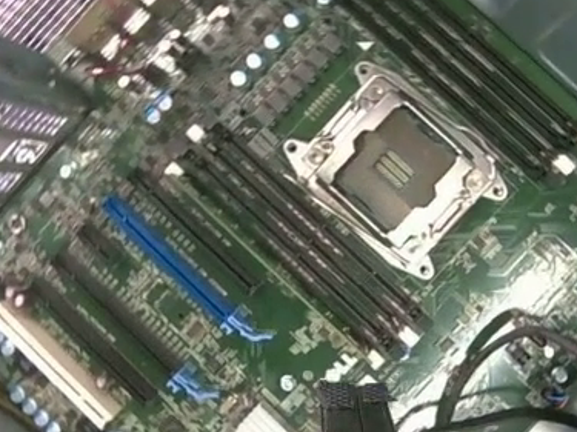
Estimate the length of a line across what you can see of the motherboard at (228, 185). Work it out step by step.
Physical span ≈ 26.1 cm
Opposite edges: (71, 32), (439, 390)
Span in pixels = √((439 − 71)² + (390 − 32)²) = 513 px
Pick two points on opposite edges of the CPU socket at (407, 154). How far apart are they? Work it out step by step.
Physical span ≈ 7.6 cm
Opposite edges: (347, 225), (442, 114)
Span in pixels = √((442 − 347)² + (225 − 114)²) = 146 px
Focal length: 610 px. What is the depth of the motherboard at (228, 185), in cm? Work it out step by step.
Distance = focal length × physical span / span in pixels = 610 × 26.1 / 513 = 31.0 cm
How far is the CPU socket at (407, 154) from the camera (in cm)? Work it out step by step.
Distance = focal length × physical span / span in pixels = 610 × 7.6 / 146 = 31.8 cm
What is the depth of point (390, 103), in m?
0.312
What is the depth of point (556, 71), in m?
0.308
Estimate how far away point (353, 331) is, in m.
0.307
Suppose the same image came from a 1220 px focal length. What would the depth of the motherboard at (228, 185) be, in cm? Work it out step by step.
Distance = focal length × physical span / span in pixels = 1220 × 26.1 / 513 = 62.1 cm
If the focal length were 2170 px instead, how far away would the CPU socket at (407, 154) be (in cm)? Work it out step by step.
Distance = focal length × physical span / span in pixels = 2170 × 7.6 / 146 = 113.0 cm
